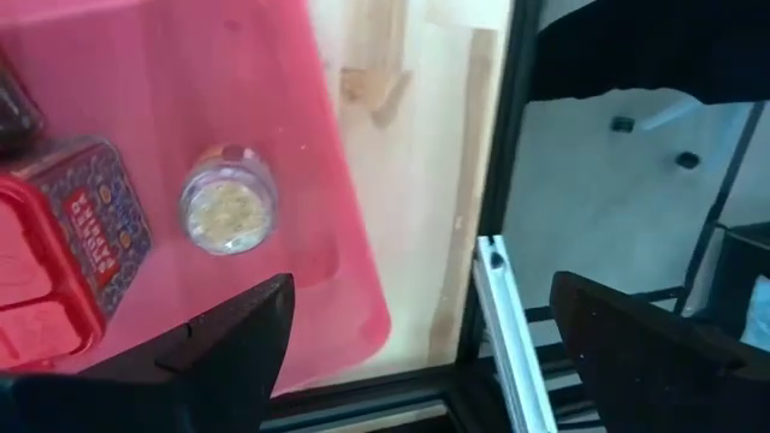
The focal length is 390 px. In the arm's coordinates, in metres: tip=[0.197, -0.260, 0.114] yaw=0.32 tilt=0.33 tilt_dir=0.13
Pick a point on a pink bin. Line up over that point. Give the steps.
Pink bin: at (177, 77)
Where the gripper would land: (335, 169)
Gap right in the picture ≈ -0.071 m
Gap up in the picture ≈ 0.051 m
Picture right, in the arm's axes = (cos(yaw), sin(yaw)) = (cos(0.32), sin(0.32)) = (0.949, 0.315)
Picture up, in the arm's axes = (-sin(yaw), cos(yaw)) = (-0.315, 0.949)
Move = gap right · picture right + gap up · picture up = -0.071 · (0.949, 0.315) + 0.051 · (-0.315, 0.949) = (-0.083, 0.026) m
Goal = tip + move = (0.197, -0.260) + (-0.083, 0.026) = (0.114, -0.234) m
Distance to move = √((-0.083)² + 0.026²) = 0.087 m
Lined up to begin with (within 0.02 m)? 0.087 ≥ 0.02, so no
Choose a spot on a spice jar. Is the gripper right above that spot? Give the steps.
Spice jar: at (229, 203)
Where the gripper would land: (335, 169)
Gap right in the picture ≈ -0.053 m
Gap up in the picture ≈ 0.007 m (measured in the arm's xy plane; from this camera angle, the point appears below the landing spot)
Picture right, in the arm's axes = (cos(yaw), sin(yaw)) = (cos(0.32), sin(0.32)) = (0.949, 0.315)
Picture up, in the arm's axes = (-sin(yaw), cos(yaw)) = (-0.315, 0.949)
Move = gap right · picture right + gap up · picture up = -0.053 · (0.949, 0.315) + 0.007 · (-0.315, 0.949) = (-0.053, -0.010) m
Goal = tip + move = (0.197, -0.260) + (-0.053, -0.010) = (0.144, -0.270) m
Distance to move = √((-0.053)² + (-0.010)²) = 0.054 m
Lined up (within 0.02 m)? 0.054 ≥ 0.02, so no
